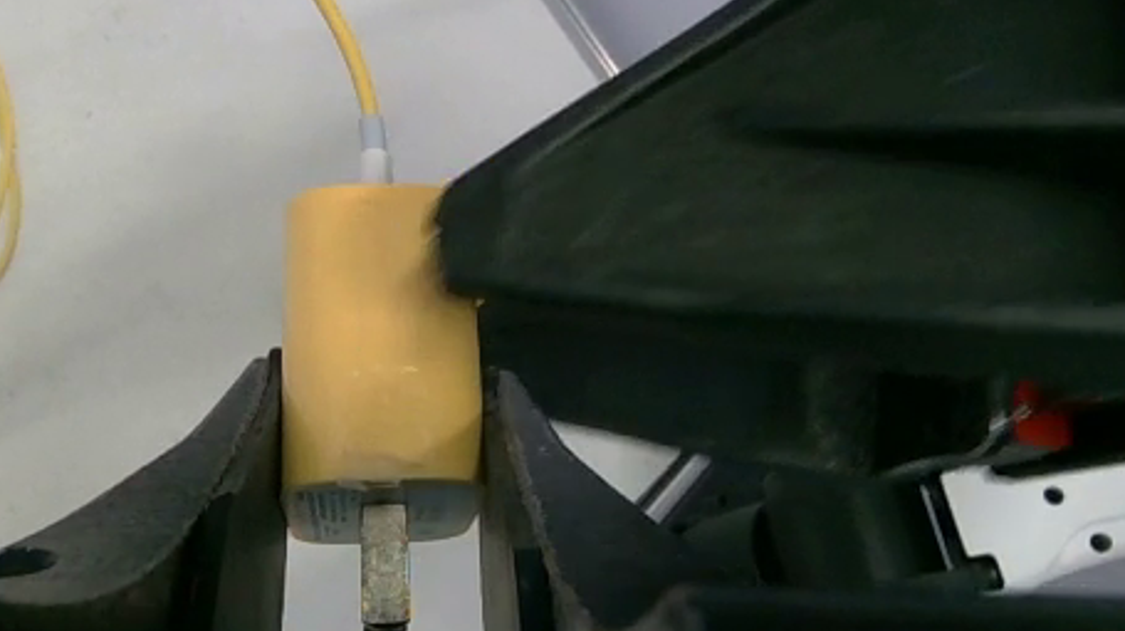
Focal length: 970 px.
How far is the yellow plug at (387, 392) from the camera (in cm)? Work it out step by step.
True size: about 2.6 cm
Opposite edges: (283, 392), (480, 392)
Size in pixels = 480 - 283 = 197 px
Distance from the camera = focal length * true size / size in pixels = 970 * 2.6 / 197 = 12.8 cm
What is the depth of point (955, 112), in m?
0.100
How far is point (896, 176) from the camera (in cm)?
10.2
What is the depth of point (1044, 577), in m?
0.360
